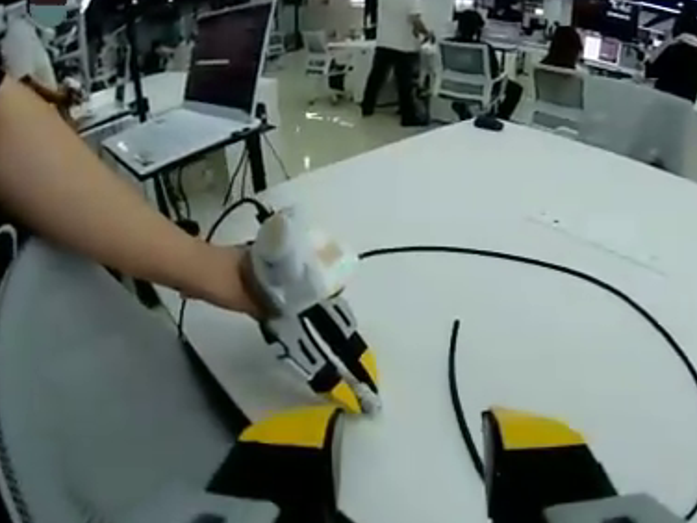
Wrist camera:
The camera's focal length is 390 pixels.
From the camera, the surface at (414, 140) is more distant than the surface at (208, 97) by 0.248 m.
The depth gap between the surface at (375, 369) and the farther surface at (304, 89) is 4.561 m.
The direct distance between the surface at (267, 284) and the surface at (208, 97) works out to 0.663 m.
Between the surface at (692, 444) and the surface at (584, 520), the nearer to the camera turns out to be the surface at (584, 520).
